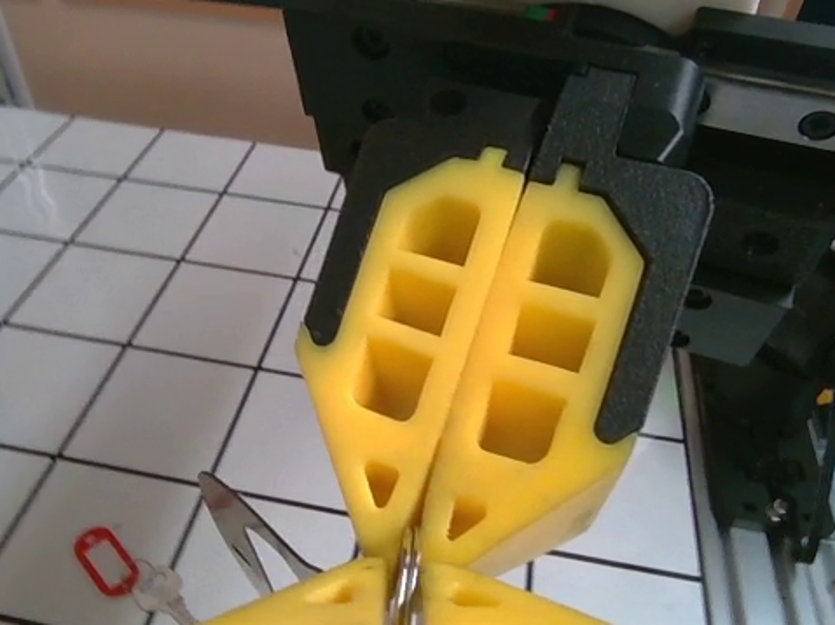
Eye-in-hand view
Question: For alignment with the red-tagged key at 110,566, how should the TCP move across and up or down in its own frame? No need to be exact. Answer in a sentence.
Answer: Move 162 mm to the left and 213 mm down.

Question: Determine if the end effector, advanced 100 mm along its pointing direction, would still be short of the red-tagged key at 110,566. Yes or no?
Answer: Yes.

